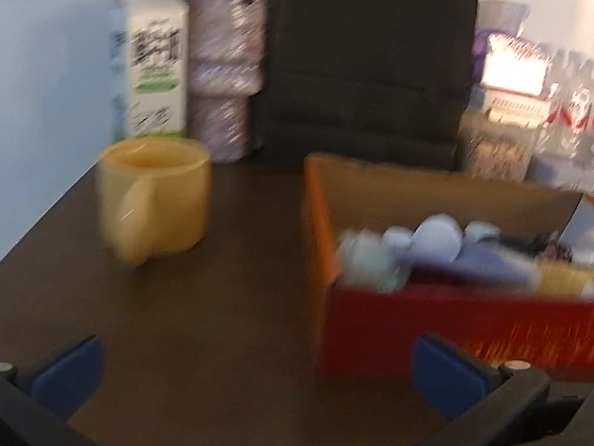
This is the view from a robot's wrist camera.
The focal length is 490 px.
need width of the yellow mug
9.8 cm
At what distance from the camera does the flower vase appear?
54.7 cm
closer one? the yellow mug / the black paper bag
the yellow mug
